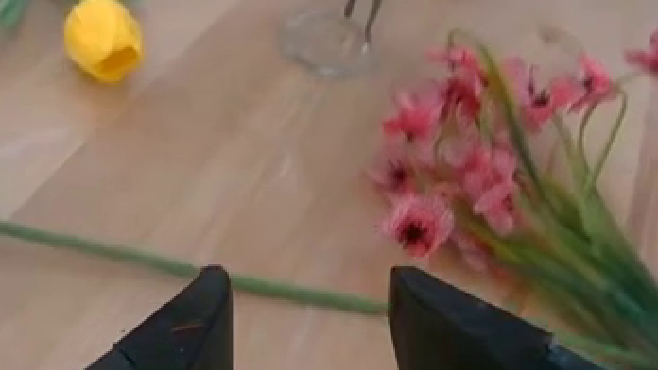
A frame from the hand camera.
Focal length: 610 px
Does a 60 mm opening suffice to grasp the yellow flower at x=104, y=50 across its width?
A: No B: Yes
B

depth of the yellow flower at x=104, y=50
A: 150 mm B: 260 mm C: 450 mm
B

